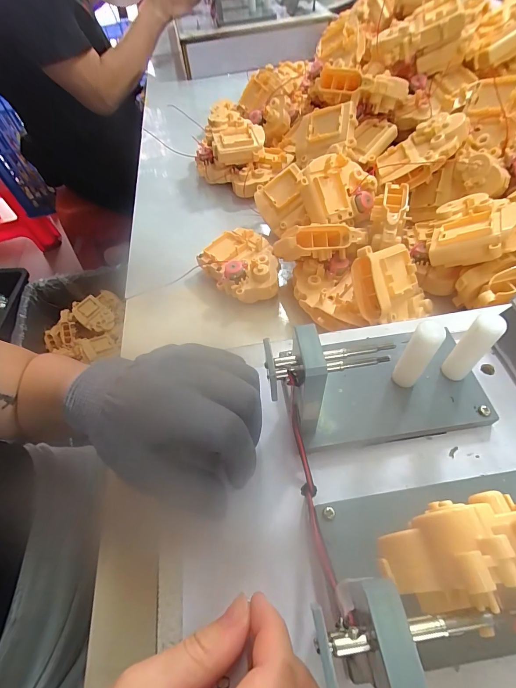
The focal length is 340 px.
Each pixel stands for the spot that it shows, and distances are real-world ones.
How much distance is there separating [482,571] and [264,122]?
560mm

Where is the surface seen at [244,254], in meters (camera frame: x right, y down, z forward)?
(-0.015, -0.098, 0.371)

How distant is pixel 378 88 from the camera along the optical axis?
37.7 centimetres

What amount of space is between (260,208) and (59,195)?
802 millimetres

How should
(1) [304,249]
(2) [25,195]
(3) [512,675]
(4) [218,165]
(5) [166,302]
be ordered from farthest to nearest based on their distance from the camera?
(2) [25,195]
(4) [218,165]
(5) [166,302]
(1) [304,249]
(3) [512,675]

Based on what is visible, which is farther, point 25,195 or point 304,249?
point 25,195

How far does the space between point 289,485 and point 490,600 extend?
10.7 centimetres

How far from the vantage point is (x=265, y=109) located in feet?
1.590

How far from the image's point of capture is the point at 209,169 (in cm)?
47.7

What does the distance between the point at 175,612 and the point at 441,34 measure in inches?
22.76

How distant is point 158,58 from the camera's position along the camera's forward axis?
79.3 centimetres

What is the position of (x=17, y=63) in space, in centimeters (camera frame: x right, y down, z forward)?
(-47.8, -55.8, 67.4)

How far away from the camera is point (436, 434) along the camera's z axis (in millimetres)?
206

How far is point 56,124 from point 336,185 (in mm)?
715

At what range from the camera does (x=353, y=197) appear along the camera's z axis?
365 millimetres

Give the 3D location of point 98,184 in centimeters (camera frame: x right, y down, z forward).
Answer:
(-40.0, -39.9, 84.9)

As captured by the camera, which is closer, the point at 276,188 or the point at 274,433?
the point at 274,433

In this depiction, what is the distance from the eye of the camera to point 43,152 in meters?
0.862

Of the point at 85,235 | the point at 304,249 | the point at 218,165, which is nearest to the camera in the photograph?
the point at 304,249

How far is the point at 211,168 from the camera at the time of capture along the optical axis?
478mm

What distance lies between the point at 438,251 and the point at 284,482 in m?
0.242

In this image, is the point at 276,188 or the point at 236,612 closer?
the point at 236,612

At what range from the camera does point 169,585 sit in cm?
17.2
